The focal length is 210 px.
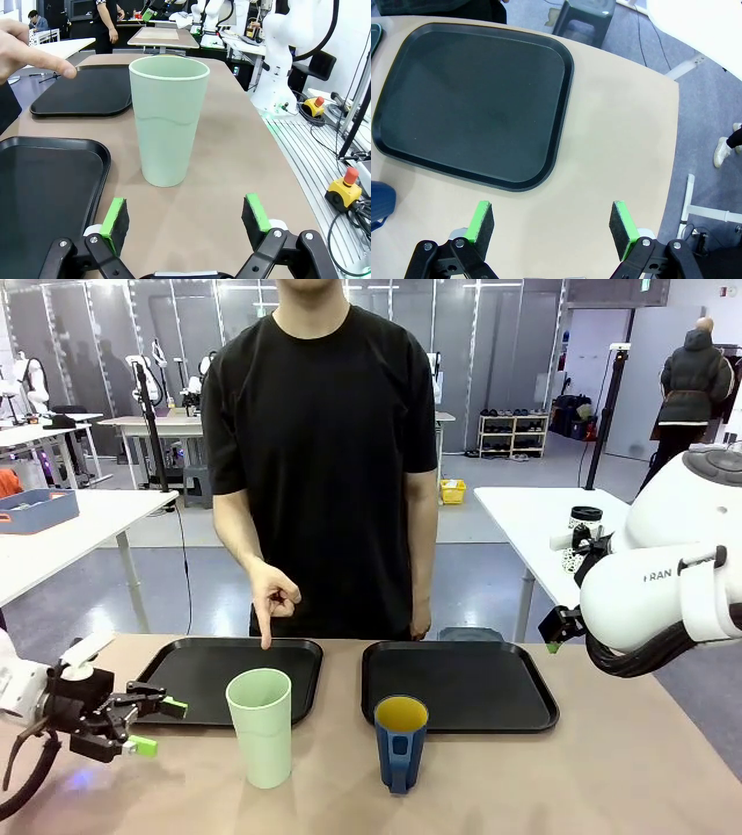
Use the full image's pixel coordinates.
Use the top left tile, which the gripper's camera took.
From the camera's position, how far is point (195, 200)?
0.273 m

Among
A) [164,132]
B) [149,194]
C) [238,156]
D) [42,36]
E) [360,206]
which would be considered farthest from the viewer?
[42,36]

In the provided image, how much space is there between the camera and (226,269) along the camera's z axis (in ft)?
0.649

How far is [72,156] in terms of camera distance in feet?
1.013

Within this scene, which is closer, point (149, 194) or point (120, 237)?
point (120, 237)

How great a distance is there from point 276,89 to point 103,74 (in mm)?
627

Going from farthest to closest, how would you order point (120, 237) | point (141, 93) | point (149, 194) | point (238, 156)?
point (238, 156), point (149, 194), point (141, 93), point (120, 237)

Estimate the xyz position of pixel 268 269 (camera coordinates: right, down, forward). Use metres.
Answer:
(0.033, 0.051, 0.070)

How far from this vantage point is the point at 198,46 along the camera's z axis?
5.387 feet

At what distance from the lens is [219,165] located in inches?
13.15

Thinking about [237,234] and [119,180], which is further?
[119,180]

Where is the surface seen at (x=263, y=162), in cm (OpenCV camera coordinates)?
(13.6, 3.3, 35.1)

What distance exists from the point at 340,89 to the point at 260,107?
2494 mm

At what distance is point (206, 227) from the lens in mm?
242

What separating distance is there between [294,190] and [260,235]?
248mm

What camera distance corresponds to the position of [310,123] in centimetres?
80.2

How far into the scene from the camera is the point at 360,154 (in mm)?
605

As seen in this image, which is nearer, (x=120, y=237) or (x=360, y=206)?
(x=120, y=237)

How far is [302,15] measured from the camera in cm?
55.5

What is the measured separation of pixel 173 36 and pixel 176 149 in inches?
77.23

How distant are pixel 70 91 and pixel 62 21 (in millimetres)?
4870

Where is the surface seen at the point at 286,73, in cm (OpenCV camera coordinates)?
(38.8, -26.5, 71.4)

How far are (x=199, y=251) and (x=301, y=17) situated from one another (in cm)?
76.1
